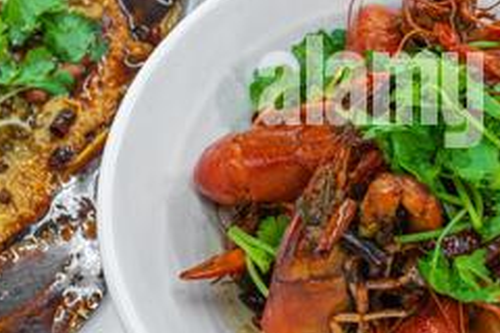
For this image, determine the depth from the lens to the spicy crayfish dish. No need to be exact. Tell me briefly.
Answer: 48 centimeters from the camera.
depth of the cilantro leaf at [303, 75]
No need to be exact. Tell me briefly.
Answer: Maybe 55 centimeters.
